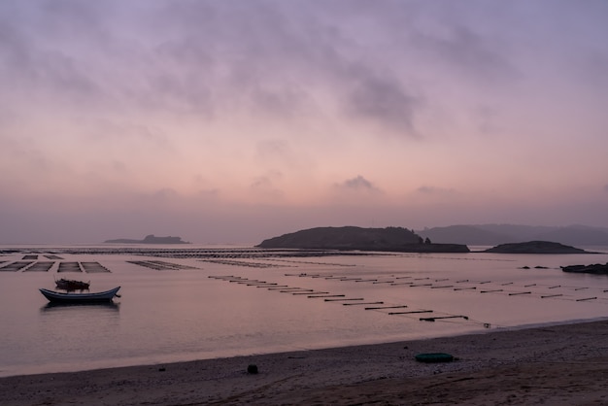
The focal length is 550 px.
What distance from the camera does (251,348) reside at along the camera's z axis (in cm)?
1880

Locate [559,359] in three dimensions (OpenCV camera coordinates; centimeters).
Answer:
(685, 420, 1481)

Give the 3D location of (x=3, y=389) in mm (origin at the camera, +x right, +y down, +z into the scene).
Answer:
(-6870, 4251, 12648)

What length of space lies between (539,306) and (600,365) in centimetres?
2116

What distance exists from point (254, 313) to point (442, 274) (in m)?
40.6

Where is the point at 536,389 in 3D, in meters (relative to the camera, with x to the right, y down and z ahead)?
(4.47, 3.57, 10.62)

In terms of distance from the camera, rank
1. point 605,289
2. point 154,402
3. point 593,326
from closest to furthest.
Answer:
point 154,402, point 593,326, point 605,289

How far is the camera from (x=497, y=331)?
2219 centimetres

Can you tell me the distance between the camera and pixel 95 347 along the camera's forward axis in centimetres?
1875

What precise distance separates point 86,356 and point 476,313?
1990 centimetres

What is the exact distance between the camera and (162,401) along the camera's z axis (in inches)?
440

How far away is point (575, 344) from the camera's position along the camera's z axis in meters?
17.8

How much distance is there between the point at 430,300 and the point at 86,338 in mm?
21950

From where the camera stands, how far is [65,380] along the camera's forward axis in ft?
44.4

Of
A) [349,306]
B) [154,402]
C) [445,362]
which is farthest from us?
[349,306]

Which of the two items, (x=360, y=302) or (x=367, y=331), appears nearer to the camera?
(x=367, y=331)

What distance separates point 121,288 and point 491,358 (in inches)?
1283

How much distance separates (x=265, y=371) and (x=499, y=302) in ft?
80.6

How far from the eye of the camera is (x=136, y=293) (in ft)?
125

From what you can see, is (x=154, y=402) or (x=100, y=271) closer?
(x=154, y=402)

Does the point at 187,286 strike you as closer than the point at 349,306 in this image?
No

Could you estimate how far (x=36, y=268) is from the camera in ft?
230

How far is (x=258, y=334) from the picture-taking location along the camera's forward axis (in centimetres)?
2167
